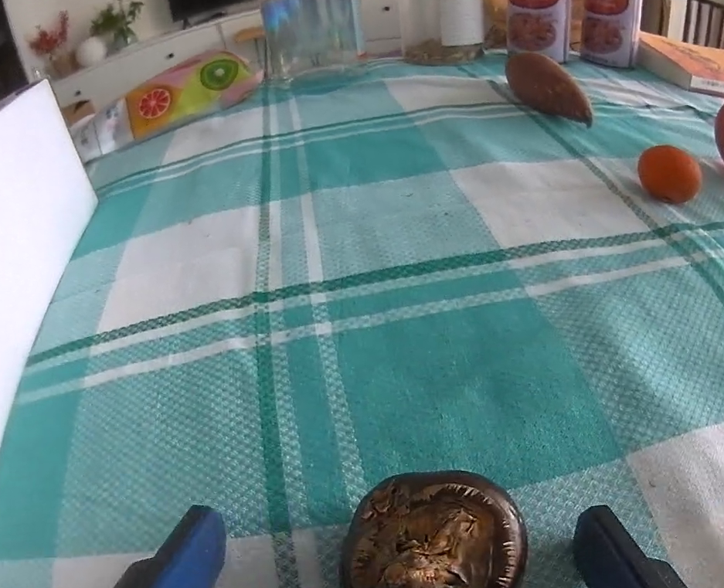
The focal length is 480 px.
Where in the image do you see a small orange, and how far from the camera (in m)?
(670, 173), 0.199 m

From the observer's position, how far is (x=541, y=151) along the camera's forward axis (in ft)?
0.845

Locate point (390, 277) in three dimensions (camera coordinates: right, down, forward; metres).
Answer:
(0.011, -0.006, 0.184)

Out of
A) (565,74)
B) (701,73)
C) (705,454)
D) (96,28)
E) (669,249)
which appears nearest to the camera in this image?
(705,454)

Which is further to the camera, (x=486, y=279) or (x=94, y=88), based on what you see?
(x=94, y=88)

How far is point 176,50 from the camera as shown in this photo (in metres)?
2.252

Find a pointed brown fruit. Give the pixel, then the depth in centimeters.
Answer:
(548, 84), 29.0 centimeters

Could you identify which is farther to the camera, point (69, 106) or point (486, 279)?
point (69, 106)

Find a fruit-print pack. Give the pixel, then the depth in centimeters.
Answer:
[191, 90], 36.8 centimeters

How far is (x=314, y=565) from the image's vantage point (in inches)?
4.12

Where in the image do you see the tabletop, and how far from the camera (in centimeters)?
(558, 349), 14.7 centimeters

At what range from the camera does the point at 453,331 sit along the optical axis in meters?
0.159

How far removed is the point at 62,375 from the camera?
17.1cm

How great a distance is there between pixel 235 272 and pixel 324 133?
147 millimetres

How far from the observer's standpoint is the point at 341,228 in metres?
0.215

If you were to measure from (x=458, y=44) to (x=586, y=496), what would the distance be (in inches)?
16.45

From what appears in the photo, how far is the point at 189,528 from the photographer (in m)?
0.094

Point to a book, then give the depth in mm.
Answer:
[705,63], 387 mm

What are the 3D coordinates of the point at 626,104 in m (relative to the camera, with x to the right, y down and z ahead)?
(0.208, -0.165, 0.327)

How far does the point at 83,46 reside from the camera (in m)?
2.147

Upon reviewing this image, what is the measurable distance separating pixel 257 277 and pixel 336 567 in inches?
4.86

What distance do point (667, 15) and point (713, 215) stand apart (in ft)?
7.743

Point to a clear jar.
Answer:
[311, 17]
